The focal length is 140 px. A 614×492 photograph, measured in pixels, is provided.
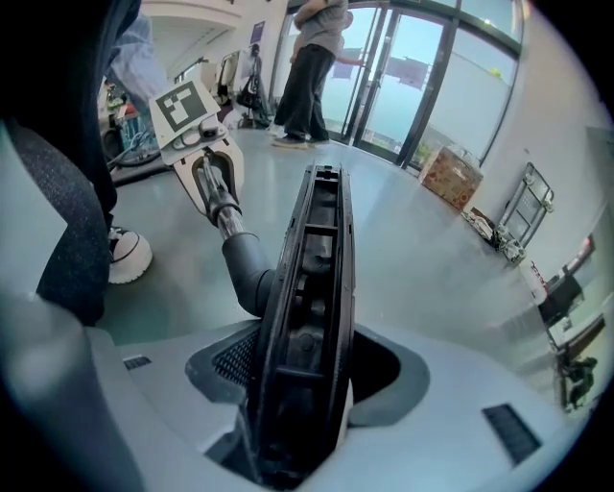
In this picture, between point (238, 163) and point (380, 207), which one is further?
point (380, 207)

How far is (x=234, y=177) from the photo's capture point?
0.213 metres

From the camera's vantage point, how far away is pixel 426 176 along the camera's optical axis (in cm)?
123.8

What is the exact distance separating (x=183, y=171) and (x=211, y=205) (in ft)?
0.236

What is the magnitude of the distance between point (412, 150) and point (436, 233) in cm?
179.2

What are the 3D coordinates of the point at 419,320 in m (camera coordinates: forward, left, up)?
(0.207, -0.207, -0.132)

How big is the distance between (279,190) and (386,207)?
1.338 feet

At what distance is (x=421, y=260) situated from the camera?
32.7 cm

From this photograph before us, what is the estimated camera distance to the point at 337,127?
181.1cm

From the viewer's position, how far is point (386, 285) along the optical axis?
0.820ft

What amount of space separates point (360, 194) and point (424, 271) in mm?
372

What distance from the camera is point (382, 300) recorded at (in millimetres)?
226

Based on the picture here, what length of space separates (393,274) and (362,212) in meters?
0.229

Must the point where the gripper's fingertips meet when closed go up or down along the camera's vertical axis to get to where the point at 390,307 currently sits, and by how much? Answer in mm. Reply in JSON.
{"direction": "down", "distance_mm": 50}

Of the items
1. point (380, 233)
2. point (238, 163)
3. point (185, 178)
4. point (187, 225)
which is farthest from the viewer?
point (380, 233)

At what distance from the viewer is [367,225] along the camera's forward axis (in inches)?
15.16

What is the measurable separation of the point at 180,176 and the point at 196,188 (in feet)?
0.102

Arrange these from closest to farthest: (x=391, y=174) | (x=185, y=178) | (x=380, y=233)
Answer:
(x=185, y=178) < (x=380, y=233) < (x=391, y=174)

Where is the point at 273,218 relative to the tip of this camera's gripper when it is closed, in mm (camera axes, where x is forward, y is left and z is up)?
(220, 68, 121)

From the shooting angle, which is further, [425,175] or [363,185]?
[425,175]

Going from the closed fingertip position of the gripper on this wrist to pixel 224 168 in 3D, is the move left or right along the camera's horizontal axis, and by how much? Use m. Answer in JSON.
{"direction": "left", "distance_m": 0.139}

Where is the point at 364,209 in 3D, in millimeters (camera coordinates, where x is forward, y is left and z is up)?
(449, -191, 125)

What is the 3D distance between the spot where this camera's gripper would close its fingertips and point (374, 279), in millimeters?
203

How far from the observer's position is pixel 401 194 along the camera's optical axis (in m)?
0.717

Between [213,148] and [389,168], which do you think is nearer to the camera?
[213,148]

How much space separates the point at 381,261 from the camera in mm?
293

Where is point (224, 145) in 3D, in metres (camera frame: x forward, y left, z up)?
(0.195, 0.137, 0.172)
